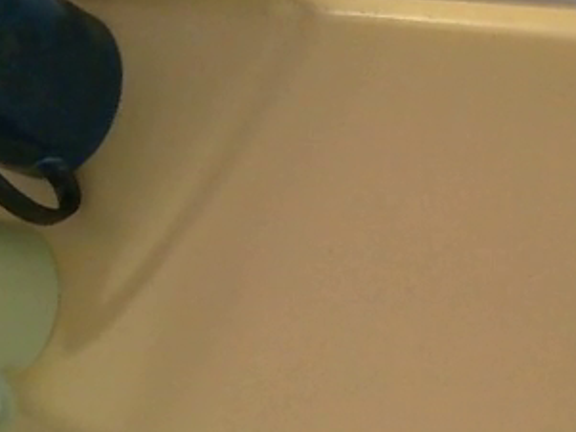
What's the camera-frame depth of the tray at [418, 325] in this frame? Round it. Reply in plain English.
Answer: The estimated depth of the tray at [418, 325] from the camera is 29 cm.
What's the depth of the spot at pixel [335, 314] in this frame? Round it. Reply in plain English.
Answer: The estimated depth of the spot at pixel [335, 314] from the camera is 31 cm.
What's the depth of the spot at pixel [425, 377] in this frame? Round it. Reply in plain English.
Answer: The estimated depth of the spot at pixel [425, 377] from the camera is 28 cm.
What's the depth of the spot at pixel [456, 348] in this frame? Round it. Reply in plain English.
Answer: The estimated depth of the spot at pixel [456, 348] from the camera is 28 cm.
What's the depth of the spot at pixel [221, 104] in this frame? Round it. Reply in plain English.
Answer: The estimated depth of the spot at pixel [221, 104] from the camera is 36 cm.
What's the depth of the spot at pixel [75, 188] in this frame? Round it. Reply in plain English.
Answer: The estimated depth of the spot at pixel [75, 188] from the camera is 38 cm.
